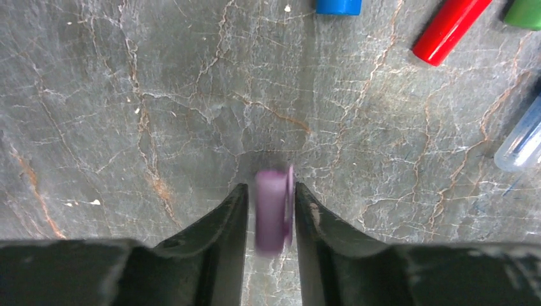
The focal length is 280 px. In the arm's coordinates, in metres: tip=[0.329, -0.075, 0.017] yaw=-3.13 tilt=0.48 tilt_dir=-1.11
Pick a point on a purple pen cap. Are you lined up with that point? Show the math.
Purple pen cap: at (275, 211)
Spot straight below the gripper: (271, 188)
Gap right in the picture ≈ 0.006 m
Gap up in the picture ≈ 0.000 m
Picture right, in the arm's axes = (cos(yaw), sin(yaw)) = (cos(-3.13), sin(-3.13)) = (-1.000, -0.012)
Picture up, in the arm's axes = (-sin(yaw), cos(yaw)) = (0.012, -1.000)
Move = gap right · picture right + gap up · picture up = 0.006 · (-1.000, -0.012) + 0.000 · (0.012, -1.000) = (-0.006, 0.000) m
Target = tip + move = (0.329, -0.075) + (-0.006, 0.000) = (0.323, -0.075) m
Length of the move = √((-0.006)² + 0.000²) = 0.006 m
Lined up (within 0.02 m)? 0.006 < 0.02, so yes
